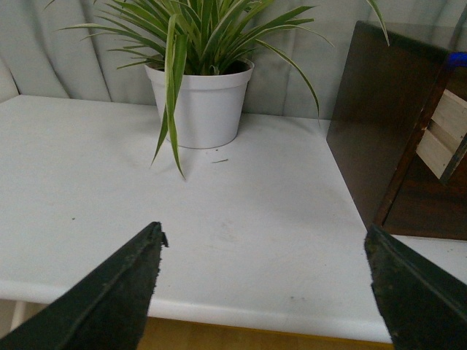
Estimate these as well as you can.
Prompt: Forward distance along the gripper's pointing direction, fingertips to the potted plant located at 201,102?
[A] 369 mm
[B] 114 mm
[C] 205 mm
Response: [A] 369 mm

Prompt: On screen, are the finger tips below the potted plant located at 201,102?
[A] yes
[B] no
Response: [A] yes

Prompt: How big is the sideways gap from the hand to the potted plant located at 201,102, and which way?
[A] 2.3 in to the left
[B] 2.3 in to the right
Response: [A] 2.3 in to the left

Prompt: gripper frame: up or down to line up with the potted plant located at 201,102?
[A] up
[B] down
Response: [B] down

